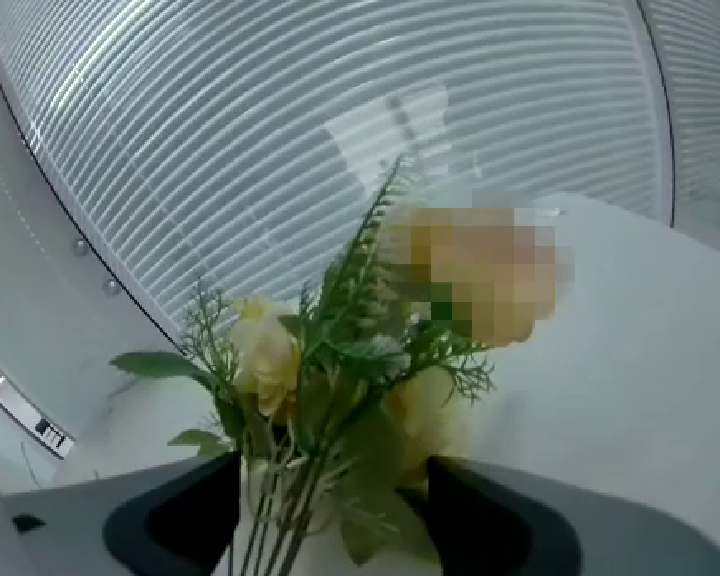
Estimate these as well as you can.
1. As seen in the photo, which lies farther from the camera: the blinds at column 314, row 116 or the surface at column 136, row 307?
surface at column 136, row 307
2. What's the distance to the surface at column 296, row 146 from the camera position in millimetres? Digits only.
316
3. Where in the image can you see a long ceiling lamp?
Not in view.
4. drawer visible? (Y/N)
N.
